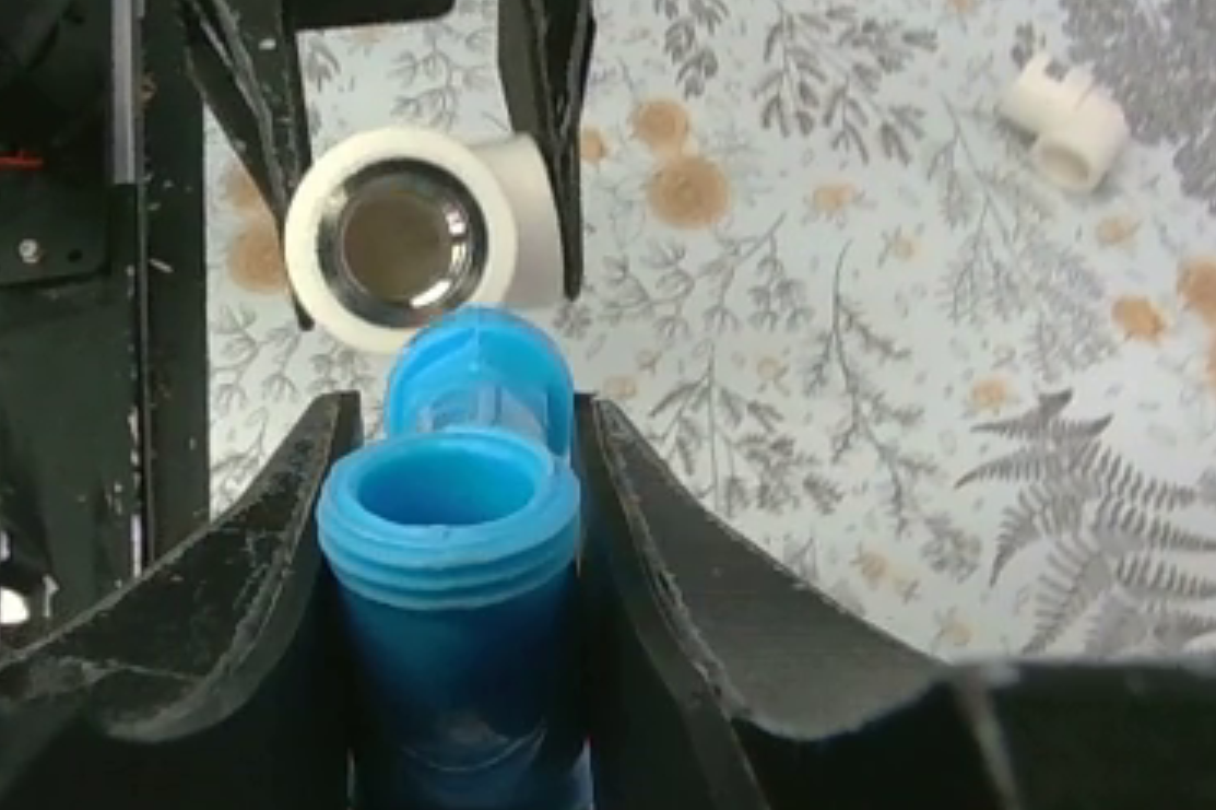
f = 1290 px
Would choosing the stubby white cylindrical fitting at pixel (x=1053, y=103) be an error if the request was for whichever of the stubby white cylindrical fitting at pixel (x=1053, y=103) and the white elbow fitting at pixel (x=411, y=224) is further left in the image?
yes

Trimming a strip off just one side edge, which side, left or right, would you crop to cut out the white elbow fitting at pixel (x=411, y=224) but keep the stubby white cylindrical fitting at pixel (x=1053, y=103)?
left

For an observer way out past the stubby white cylindrical fitting at pixel (x=1053, y=103) and the white elbow fitting at pixel (x=411, y=224), facing the camera, which would be the foreground object, the white elbow fitting at pixel (x=411, y=224) or the stubby white cylindrical fitting at pixel (x=1053, y=103)?
the stubby white cylindrical fitting

